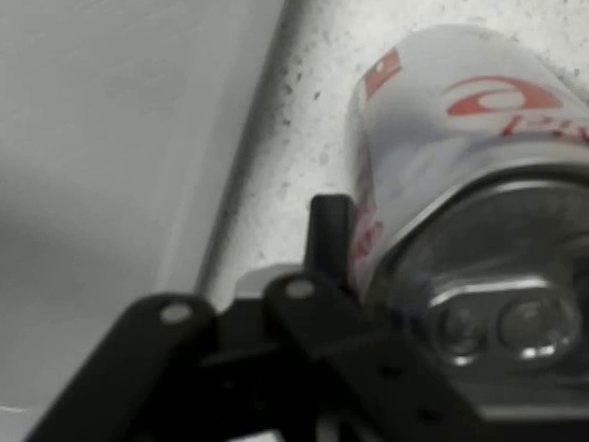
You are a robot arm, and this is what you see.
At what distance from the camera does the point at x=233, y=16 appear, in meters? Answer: around 0.208 m
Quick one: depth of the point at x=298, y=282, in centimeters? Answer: around 12.6 cm
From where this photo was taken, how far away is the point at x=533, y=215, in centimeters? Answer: around 12.5 cm
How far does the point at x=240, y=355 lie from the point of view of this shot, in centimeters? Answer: around 11.6 cm
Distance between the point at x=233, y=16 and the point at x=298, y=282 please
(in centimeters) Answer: around 10.6 cm
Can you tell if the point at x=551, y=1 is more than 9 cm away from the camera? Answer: yes
